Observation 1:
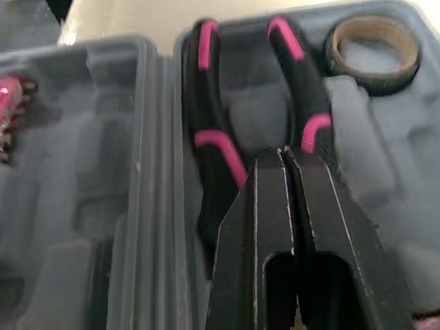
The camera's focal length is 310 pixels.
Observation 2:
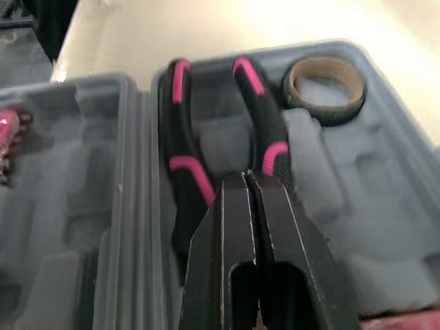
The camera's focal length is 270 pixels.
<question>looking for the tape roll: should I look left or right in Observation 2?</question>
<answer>Right</answer>
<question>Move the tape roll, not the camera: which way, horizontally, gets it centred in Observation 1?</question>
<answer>Left</answer>
